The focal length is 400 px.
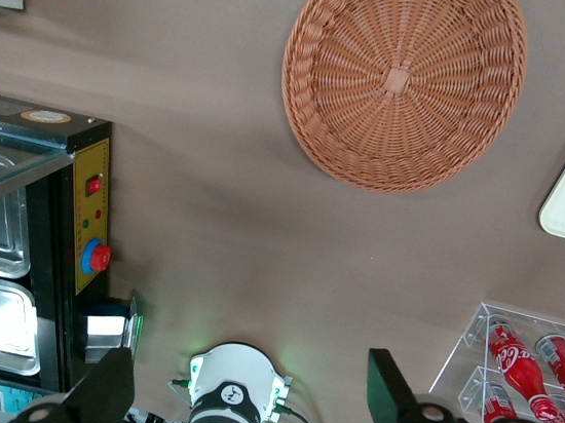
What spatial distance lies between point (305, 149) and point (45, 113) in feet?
1.218

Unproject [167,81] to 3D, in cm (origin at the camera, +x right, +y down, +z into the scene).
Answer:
(-16.4, -18.6, 57.7)

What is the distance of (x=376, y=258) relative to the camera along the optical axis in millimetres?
652

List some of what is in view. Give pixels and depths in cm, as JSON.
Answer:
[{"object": "basket", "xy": [404, 78], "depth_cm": 53.7}]

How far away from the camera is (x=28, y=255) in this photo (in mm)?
575

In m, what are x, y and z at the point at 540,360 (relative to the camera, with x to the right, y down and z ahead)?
(0.449, 0.260, 0.677)

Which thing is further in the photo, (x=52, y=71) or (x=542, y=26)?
(x=52, y=71)

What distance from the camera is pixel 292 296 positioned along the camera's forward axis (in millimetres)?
696

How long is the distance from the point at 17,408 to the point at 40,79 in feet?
1.955

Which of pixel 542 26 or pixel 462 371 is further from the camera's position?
pixel 462 371

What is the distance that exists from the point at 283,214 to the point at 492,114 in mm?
323

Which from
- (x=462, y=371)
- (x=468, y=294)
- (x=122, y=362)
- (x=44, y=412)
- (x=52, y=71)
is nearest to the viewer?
(x=44, y=412)

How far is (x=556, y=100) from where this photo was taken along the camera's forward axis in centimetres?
53.6

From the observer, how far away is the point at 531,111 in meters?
0.544

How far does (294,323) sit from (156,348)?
28.3 cm

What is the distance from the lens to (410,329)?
69.8 centimetres

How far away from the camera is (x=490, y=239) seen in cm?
62.0

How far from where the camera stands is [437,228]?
62.2cm
